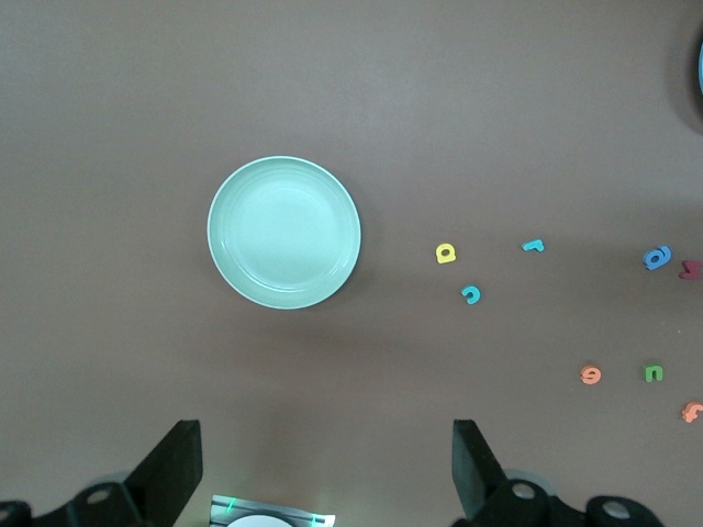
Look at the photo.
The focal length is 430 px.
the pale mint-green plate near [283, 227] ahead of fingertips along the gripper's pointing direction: 40.9 centimeters
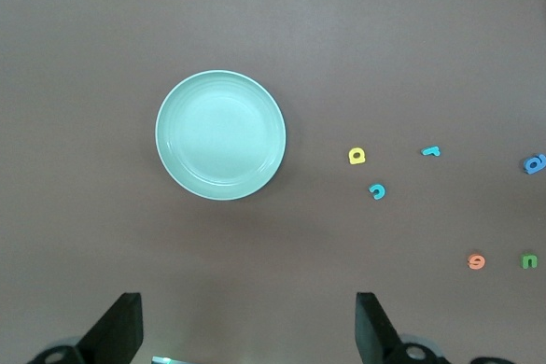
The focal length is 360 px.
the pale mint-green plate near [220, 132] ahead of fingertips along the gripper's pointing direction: 40.9 centimeters
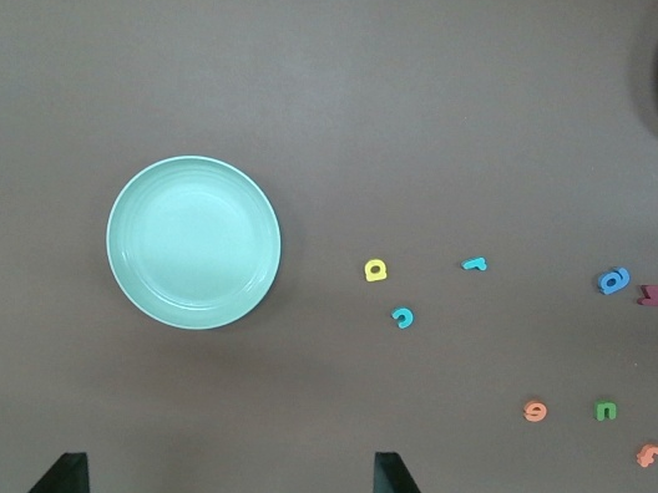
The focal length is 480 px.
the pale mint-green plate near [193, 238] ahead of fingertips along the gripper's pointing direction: 40.9 centimeters
